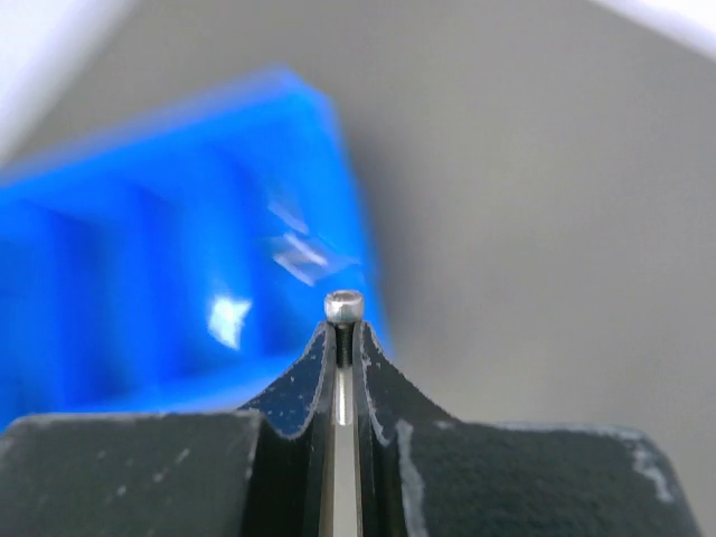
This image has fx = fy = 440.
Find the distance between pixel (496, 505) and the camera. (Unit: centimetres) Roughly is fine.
3 cm
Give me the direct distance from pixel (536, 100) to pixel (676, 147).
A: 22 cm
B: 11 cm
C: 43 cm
B
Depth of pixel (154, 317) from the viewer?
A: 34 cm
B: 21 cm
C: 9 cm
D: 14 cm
A
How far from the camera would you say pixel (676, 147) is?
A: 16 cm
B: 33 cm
B
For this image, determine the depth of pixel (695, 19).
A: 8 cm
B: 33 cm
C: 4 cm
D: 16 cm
B
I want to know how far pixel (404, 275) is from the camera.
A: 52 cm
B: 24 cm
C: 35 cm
C
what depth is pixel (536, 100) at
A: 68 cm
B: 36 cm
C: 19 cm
B
